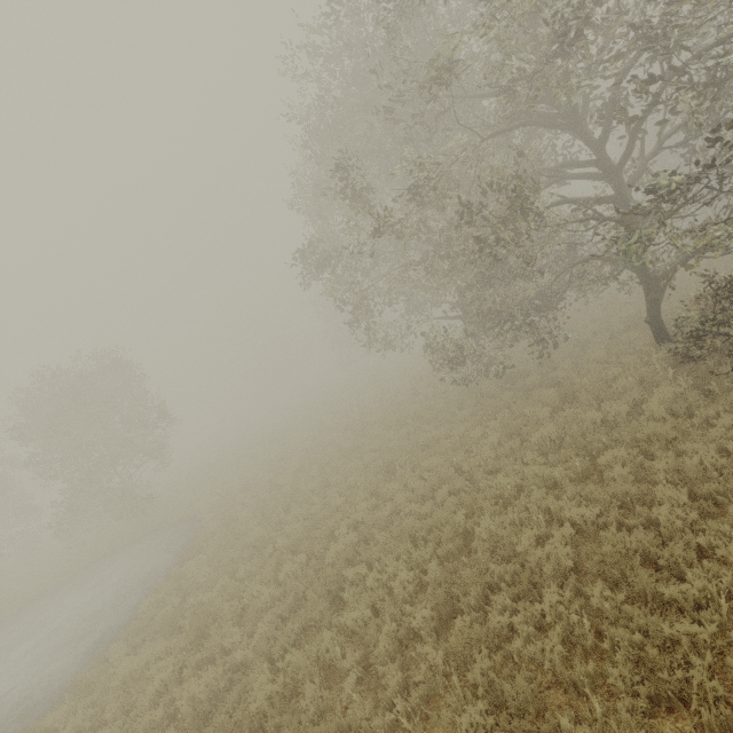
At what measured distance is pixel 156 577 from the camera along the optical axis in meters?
14.7

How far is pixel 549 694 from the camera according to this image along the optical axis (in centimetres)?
473

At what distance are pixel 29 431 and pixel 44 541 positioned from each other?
72.1ft

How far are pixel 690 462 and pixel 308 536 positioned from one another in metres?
9.67

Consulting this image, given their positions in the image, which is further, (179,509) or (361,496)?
(179,509)

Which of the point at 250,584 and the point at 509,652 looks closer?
the point at 509,652

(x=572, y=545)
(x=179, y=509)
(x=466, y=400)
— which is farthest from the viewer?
(x=179, y=509)

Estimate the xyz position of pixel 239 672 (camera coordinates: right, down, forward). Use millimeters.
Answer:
(-2559, 6194, 7410)

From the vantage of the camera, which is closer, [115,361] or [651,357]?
[651,357]

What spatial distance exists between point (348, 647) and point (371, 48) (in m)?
17.6

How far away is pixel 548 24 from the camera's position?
23.2 ft

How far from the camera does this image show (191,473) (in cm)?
3139

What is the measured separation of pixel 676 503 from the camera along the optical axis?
6152mm

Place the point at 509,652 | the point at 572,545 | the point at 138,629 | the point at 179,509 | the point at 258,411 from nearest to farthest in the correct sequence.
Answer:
the point at 509,652 → the point at 572,545 → the point at 138,629 → the point at 179,509 → the point at 258,411

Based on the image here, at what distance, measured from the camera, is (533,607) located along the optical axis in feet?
17.4

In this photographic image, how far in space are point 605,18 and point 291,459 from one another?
20.4 m

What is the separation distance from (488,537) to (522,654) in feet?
7.31

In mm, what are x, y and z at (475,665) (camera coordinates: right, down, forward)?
(1440, 3942, 4824)

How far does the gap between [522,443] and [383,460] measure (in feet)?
15.7

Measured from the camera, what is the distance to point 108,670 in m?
9.86

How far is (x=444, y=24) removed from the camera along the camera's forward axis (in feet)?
42.9

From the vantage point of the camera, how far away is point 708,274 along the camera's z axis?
9070 millimetres
